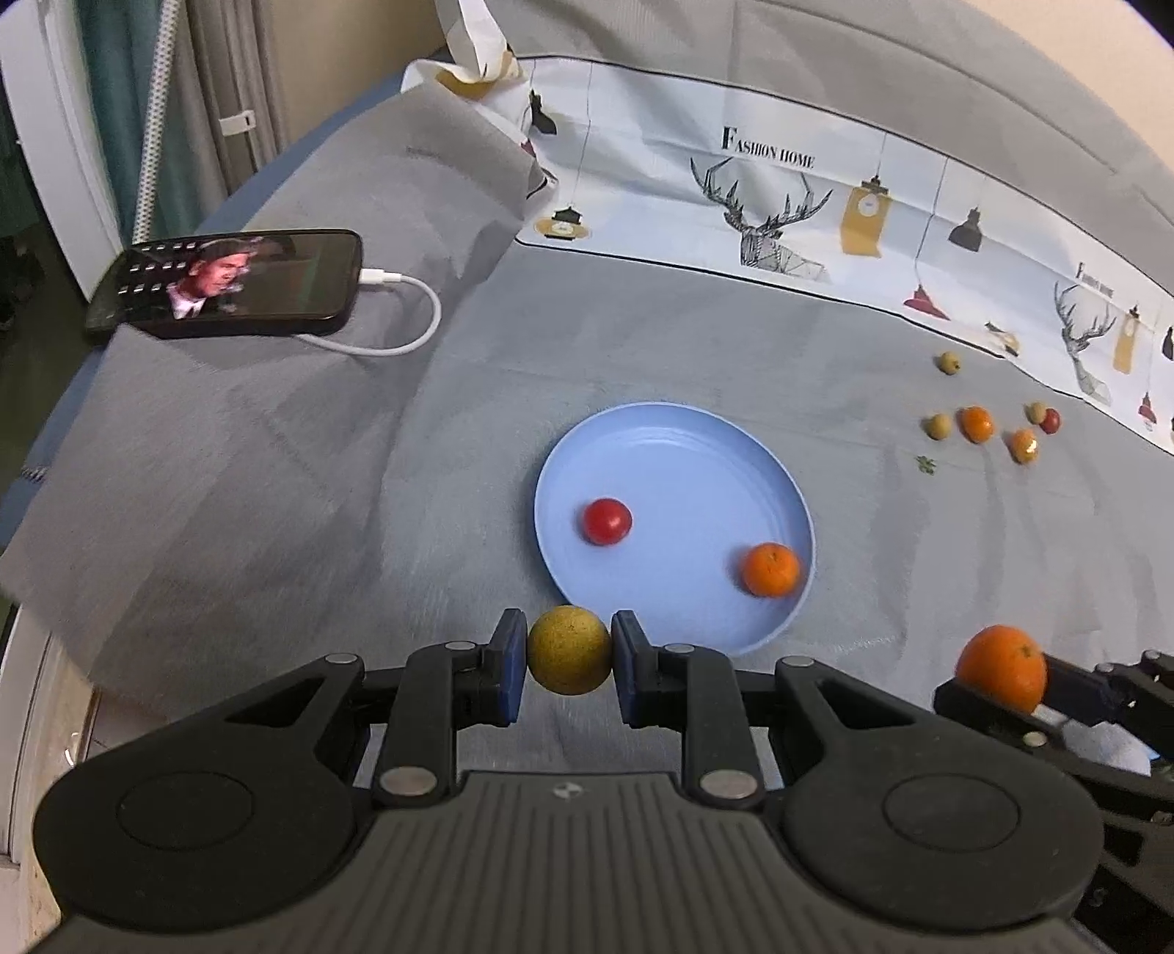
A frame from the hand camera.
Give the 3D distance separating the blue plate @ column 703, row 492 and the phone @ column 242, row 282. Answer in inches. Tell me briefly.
Just about 13.0 inches.
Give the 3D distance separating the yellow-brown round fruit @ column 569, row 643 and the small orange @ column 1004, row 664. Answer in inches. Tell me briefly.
Just about 5.7 inches.
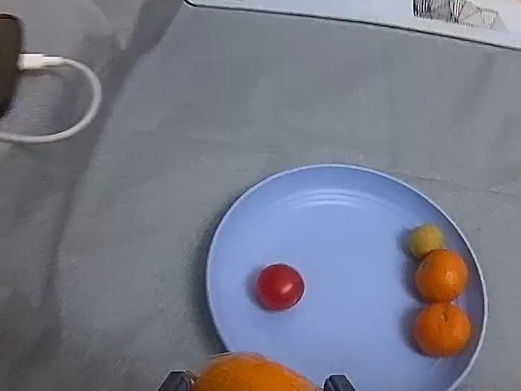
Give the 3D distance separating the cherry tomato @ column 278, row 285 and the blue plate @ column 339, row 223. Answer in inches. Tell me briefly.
Just about 3.2 inches.
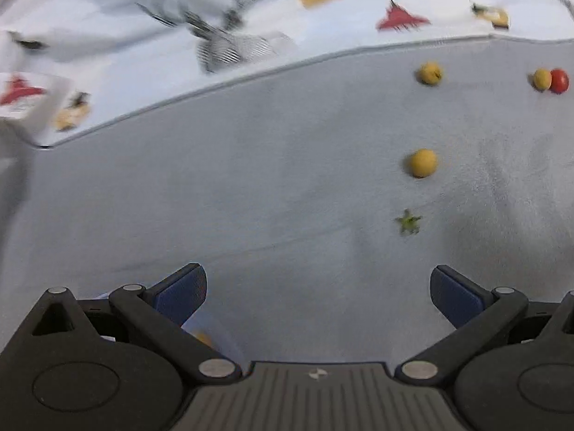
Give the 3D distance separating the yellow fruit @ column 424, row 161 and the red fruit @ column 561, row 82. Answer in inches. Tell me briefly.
Just about 9.5 inches.
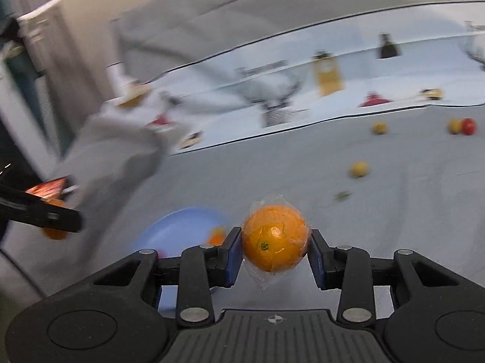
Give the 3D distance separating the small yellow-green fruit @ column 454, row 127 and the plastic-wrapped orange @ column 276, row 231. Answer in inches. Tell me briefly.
Just about 19.1 inches.
